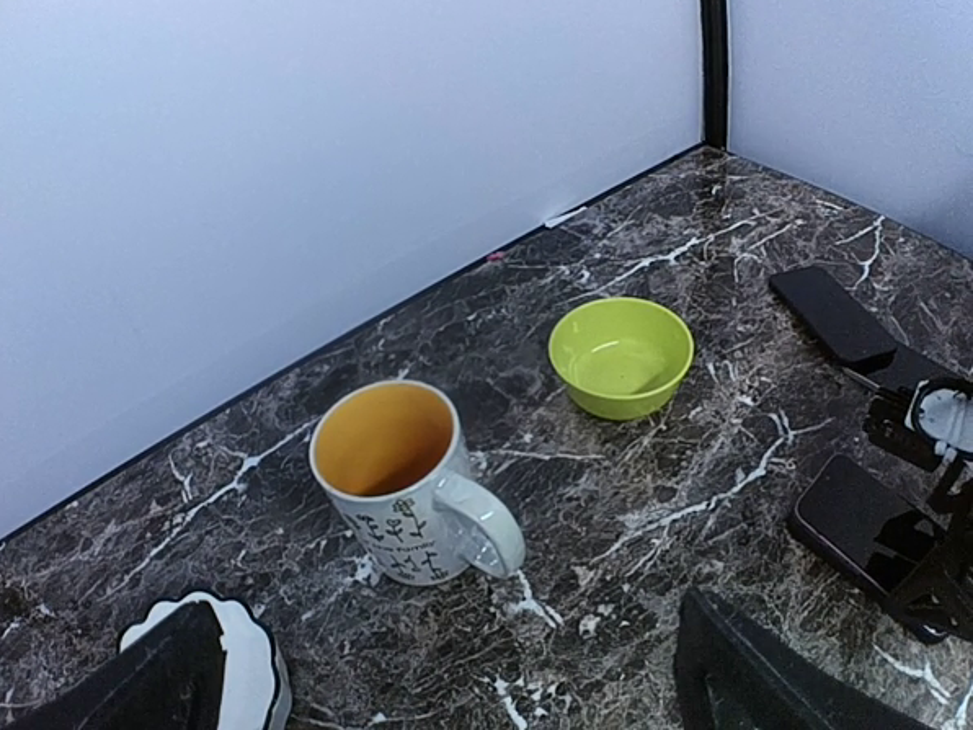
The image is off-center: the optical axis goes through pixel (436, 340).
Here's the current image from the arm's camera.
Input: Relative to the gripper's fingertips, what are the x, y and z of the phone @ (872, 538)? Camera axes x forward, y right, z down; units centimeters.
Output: (18.8, 28.9, 7.8)
